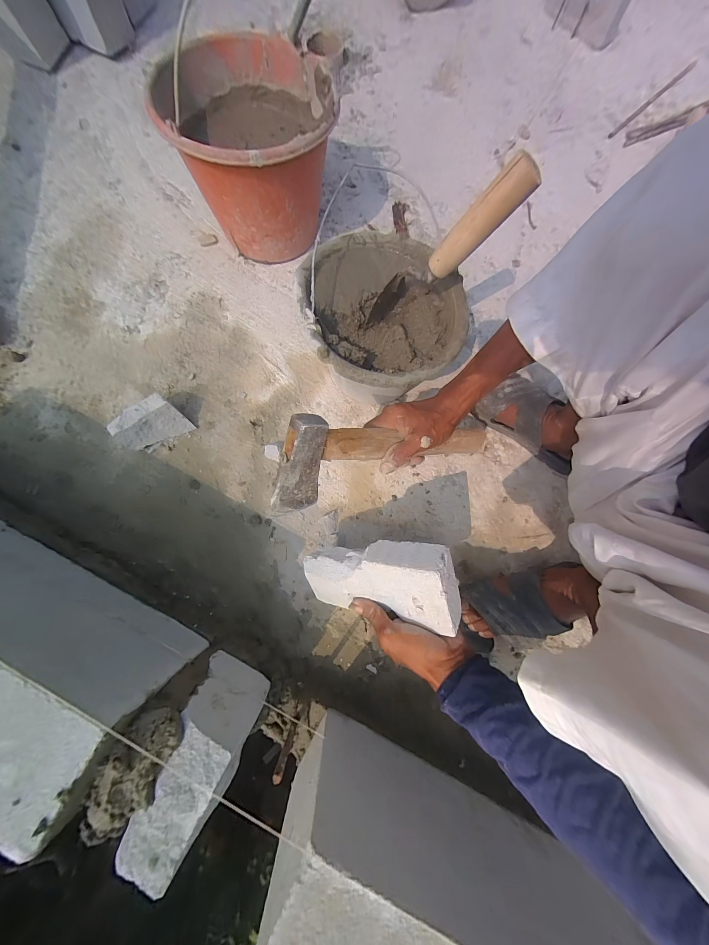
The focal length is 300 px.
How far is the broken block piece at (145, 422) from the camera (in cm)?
51.3
